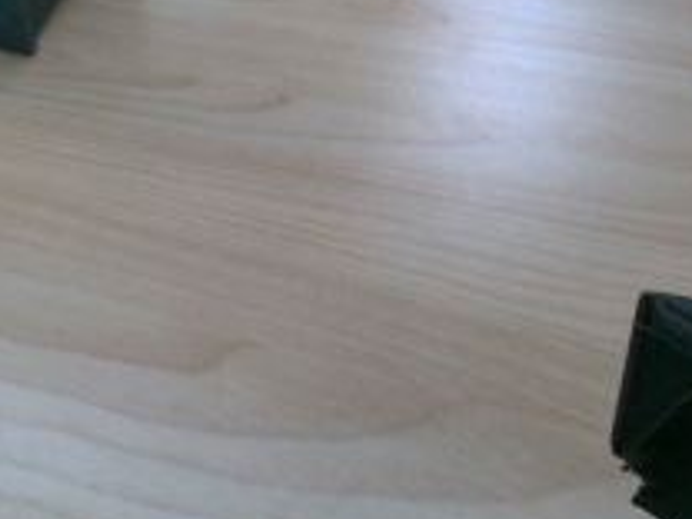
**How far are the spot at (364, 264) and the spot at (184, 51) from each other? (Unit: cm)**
Around 11.2 cm, point to point.

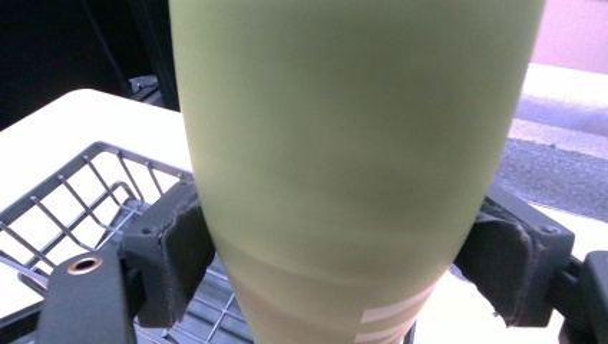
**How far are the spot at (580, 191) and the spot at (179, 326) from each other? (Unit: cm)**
Around 155.4 cm, point to point.

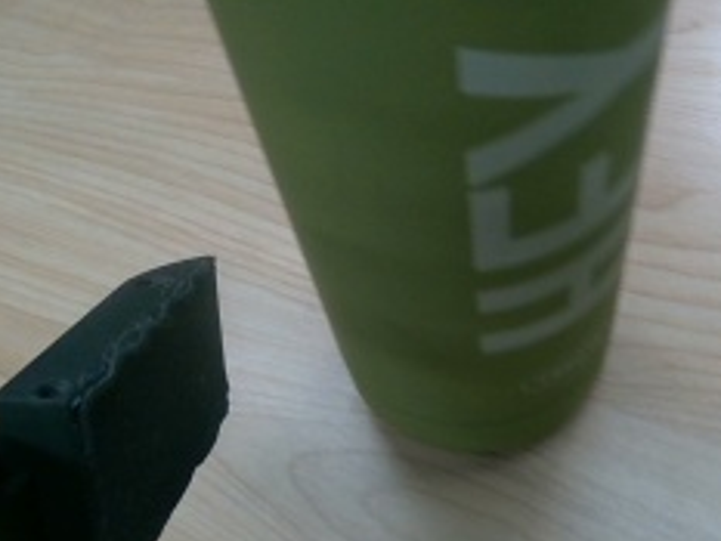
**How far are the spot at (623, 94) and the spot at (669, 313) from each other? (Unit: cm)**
Around 11.0 cm, point to point.

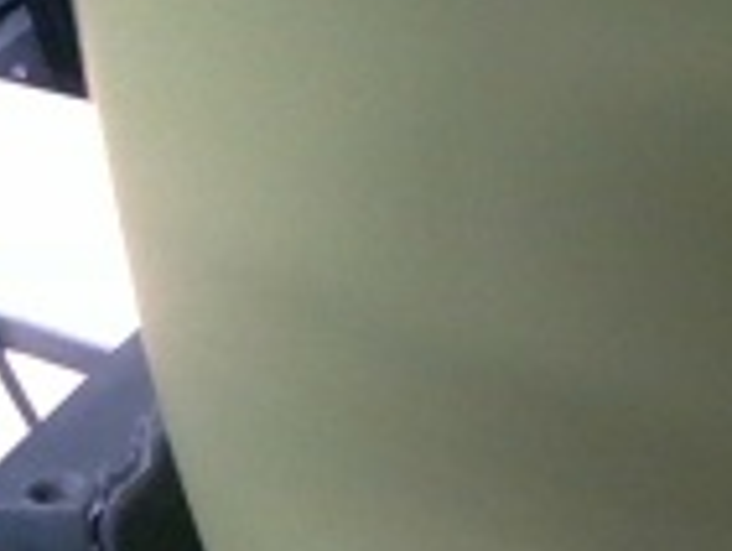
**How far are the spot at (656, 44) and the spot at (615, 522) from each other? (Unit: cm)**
Around 2.3 cm, point to point.

